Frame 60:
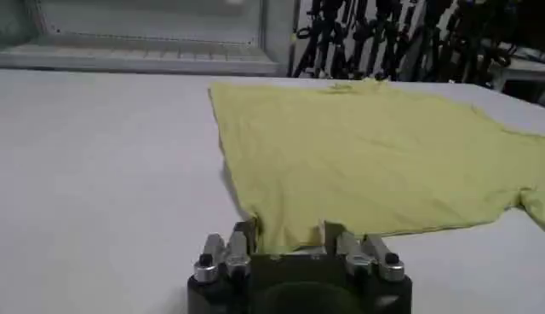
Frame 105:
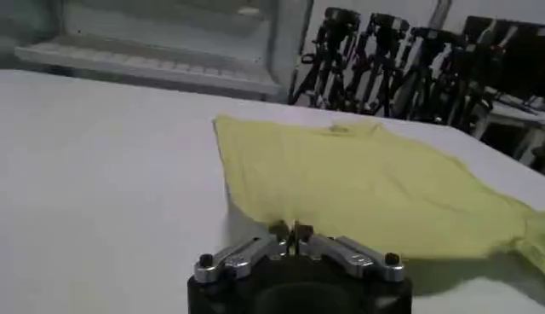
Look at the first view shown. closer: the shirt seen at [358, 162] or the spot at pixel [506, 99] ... The shirt seen at [358, 162]
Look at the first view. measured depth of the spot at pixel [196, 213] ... 24.0 cm
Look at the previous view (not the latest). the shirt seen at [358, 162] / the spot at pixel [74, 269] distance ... 28.8 cm
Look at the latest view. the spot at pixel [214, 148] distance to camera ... 45.6 cm
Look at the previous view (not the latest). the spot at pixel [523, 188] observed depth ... 31.6 cm
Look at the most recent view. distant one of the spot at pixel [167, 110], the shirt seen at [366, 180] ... The spot at pixel [167, 110]
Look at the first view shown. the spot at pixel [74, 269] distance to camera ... 18.4 cm
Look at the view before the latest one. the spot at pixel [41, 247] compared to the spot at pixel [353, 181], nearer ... The spot at pixel [41, 247]
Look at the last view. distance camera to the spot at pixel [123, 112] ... 50.3 cm
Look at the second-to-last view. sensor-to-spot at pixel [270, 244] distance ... 21.1 cm
